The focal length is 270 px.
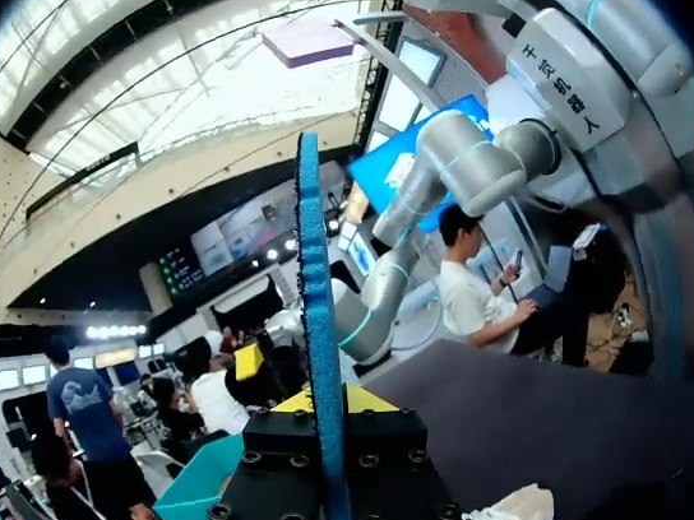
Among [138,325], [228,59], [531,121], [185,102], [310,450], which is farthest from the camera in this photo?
[138,325]

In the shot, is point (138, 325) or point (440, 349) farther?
point (138, 325)

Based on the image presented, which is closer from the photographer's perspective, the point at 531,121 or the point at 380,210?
the point at 531,121

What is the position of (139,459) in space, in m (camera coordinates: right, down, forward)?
(-1.563, 1.478, 1.142)

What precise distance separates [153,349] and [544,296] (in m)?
7.66

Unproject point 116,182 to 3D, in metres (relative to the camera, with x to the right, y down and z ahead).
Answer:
(-5.174, -1.903, 4.293)

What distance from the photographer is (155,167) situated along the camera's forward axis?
4698mm

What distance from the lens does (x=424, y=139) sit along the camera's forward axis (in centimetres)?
43.2

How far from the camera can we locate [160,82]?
323.7 cm

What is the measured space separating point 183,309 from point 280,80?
5.76m

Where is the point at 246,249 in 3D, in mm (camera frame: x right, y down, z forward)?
(-2430, -288, 6266)

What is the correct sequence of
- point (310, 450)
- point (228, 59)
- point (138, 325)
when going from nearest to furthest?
point (310, 450)
point (228, 59)
point (138, 325)

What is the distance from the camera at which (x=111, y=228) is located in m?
4.29

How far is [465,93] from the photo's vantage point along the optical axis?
2.26m

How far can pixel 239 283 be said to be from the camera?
6.28 meters

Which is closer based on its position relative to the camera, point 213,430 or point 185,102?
point 213,430

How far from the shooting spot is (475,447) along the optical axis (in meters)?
0.36

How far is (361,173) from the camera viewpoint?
1.69 metres

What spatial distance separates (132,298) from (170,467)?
19.200 feet

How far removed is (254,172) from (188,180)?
159.1 centimetres

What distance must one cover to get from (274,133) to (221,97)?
159.3cm

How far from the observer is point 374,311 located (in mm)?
562

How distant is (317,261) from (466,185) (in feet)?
1.32
